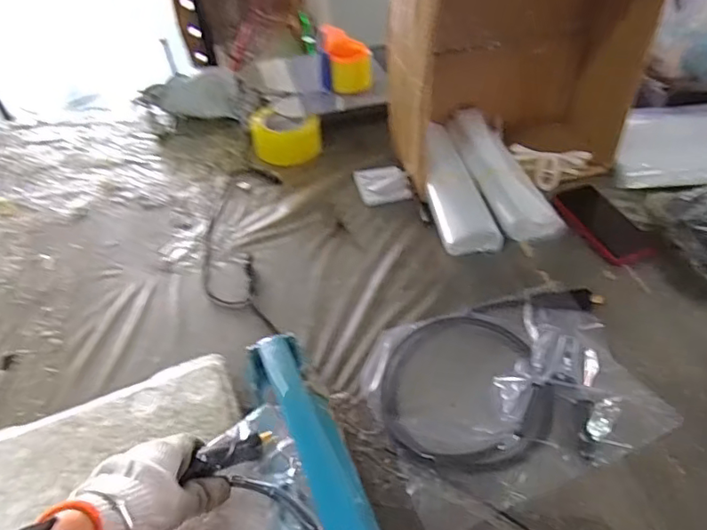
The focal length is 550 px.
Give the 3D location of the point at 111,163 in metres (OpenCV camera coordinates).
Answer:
(-0.443, -0.187, 1.029)

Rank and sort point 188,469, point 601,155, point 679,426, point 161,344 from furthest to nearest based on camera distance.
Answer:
point 601,155 > point 161,344 > point 679,426 > point 188,469

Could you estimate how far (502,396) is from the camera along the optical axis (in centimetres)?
61.1

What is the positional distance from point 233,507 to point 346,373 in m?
0.21

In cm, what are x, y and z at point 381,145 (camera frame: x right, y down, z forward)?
(5.3, -21.7, 100.0)

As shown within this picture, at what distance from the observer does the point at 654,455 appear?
0.57m

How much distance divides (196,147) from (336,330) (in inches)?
20.73

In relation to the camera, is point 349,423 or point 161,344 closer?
point 349,423

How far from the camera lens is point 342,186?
0.93 meters

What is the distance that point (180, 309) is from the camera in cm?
75.6

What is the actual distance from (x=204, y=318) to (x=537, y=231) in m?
0.49

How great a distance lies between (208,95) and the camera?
1098mm

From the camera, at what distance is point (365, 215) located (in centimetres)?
87.4

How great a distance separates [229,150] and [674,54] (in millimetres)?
880

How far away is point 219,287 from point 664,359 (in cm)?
58.5

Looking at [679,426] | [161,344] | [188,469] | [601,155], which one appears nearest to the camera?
[188,469]

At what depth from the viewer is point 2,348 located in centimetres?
71.6

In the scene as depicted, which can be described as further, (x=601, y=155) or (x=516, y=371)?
(x=601, y=155)

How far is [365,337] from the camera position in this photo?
2.293ft

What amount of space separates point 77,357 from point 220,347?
0.585ft

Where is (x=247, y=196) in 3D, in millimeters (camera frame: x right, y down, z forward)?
(-176, -113, 926)

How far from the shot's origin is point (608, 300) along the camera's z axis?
0.71m
